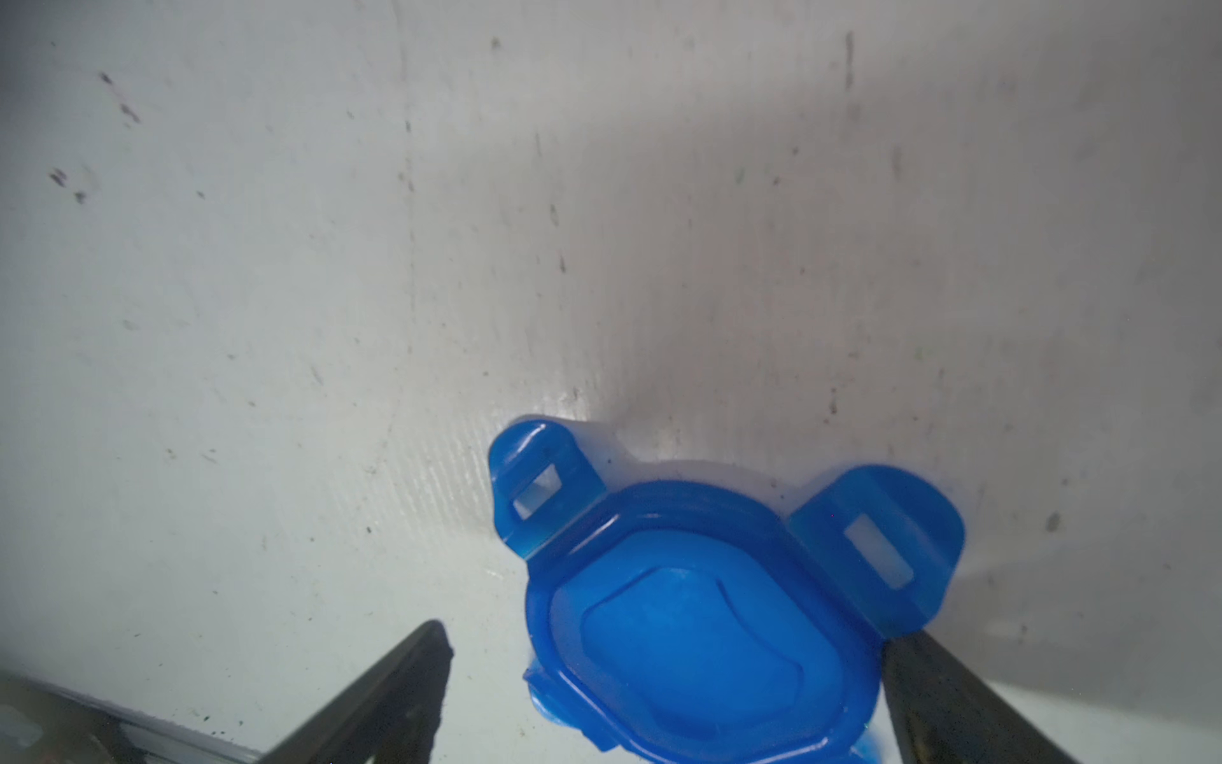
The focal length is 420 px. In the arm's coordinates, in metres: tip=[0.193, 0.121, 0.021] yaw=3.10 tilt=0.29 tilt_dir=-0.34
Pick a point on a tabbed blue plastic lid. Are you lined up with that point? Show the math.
Tabbed blue plastic lid: pixel (694, 615)
Where the gripper would land: (649, 638)
Offset right in the image ≈ 0.009 m
Offset up in the image ≈ 0.007 m
Image right, in the arm's axes = (cos(yaw), sin(yaw)) = (cos(3.10), sin(3.10)) = (-0.999, 0.042)
Image up, in the arm's axes = (-sin(yaw), cos(yaw)) = (-0.042, -0.999)
Move = offset right × image right + offset up × image up = 0.009 × (-0.999, 0.042) + 0.007 × (-0.042, -0.999) = (-0.009, -0.007) m
Target = tip + move = (0.193, 0.121) + (-0.009, -0.007) = (0.184, 0.114) m
Distance to move = √((-0.009)² + (-0.007)²) = 0.011 m
Lined up (within 0.02 m)? 0.011 < 0.02, so yes
